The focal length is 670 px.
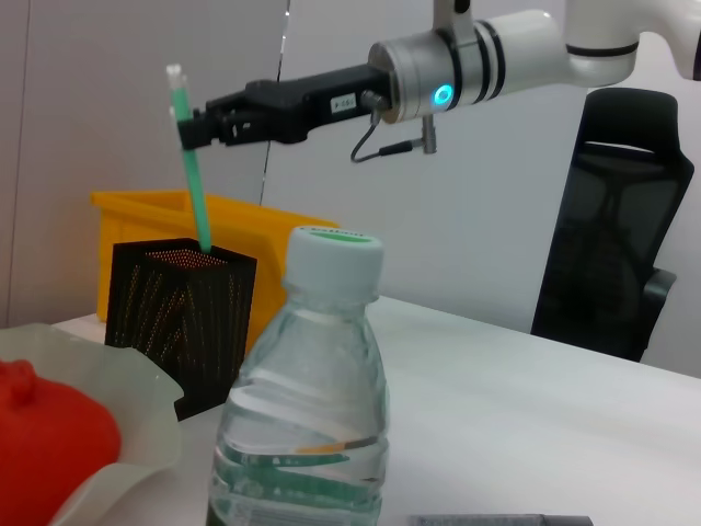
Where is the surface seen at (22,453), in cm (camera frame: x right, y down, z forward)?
(-14.2, 8.3, 29.9)

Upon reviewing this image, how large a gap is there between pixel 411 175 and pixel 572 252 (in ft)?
5.038

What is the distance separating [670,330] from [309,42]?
6.436 ft

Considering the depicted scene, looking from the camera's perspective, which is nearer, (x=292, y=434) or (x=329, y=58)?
(x=292, y=434)

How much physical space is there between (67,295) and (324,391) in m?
0.520

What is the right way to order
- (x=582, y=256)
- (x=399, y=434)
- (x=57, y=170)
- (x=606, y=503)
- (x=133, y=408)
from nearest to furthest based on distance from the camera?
(x=133, y=408) → (x=606, y=503) → (x=399, y=434) → (x=57, y=170) → (x=582, y=256)

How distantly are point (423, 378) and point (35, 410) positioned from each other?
14.43 inches

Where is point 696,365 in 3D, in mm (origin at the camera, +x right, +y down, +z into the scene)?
(1237, 350, 2361)

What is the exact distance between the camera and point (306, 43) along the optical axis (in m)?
0.896

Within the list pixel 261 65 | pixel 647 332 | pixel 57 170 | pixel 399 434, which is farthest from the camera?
pixel 647 332

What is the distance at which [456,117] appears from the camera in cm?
86.1

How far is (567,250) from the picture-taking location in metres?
2.269

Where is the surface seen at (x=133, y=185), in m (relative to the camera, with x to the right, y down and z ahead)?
(-0.220, -0.084, 0.702)

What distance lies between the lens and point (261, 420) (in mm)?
208

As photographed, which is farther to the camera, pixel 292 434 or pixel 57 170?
pixel 57 170

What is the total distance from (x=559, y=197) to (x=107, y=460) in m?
0.668

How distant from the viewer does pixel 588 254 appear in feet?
7.323

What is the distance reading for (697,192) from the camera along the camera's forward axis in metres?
2.251

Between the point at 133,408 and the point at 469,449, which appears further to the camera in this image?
the point at 469,449

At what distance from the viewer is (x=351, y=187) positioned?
2.996ft

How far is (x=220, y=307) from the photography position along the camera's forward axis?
46.0 cm

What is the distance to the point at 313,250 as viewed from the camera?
0.208 m

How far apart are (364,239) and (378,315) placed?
58.7 centimetres
